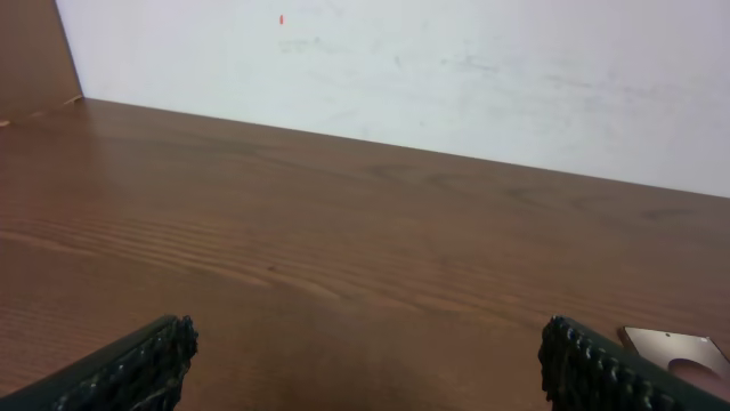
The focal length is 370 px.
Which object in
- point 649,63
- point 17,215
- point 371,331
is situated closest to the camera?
point 371,331

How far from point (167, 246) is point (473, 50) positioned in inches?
17.79

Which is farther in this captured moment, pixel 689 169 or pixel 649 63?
pixel 689 169

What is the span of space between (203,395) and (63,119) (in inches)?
20.41

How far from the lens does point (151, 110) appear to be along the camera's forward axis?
1.972 ft

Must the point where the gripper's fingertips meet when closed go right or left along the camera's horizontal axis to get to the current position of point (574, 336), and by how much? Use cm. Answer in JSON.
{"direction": "right", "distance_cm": 4.8}

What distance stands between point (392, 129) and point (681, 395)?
54.4cm

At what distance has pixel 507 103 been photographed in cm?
54.4

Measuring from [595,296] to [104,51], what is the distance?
2.435 ft

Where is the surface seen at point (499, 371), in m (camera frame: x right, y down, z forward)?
(0.098, 0.124, 0.276)

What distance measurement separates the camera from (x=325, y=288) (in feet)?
1.061

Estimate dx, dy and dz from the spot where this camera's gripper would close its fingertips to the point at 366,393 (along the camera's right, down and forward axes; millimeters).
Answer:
(0, 93, 154)

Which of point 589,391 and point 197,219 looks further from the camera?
point 197,219

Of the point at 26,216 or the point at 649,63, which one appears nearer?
the point at 26,216

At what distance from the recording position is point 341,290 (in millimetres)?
323

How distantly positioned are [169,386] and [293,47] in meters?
0.528

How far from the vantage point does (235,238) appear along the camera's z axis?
0.364m

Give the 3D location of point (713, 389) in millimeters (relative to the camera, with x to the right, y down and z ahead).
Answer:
(263, 140, 281)

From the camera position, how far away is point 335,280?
0.333 metres

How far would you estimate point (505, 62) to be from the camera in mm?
516

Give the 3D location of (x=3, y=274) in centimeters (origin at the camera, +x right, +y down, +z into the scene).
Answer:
(-29.0, 5.5, 29.3)

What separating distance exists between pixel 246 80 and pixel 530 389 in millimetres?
539

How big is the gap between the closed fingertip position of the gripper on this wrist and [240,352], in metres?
0.202

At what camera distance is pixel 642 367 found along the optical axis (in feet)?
0.222

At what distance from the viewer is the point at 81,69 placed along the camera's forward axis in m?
0.587

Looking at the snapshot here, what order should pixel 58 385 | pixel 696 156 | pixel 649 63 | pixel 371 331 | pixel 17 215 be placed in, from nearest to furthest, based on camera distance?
pixel 58 385, pixel 371 331, pixel 17 215, pixel 649 63, pixel 696 156

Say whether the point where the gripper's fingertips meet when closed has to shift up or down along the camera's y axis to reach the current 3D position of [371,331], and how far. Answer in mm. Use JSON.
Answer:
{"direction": "down", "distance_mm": 65}
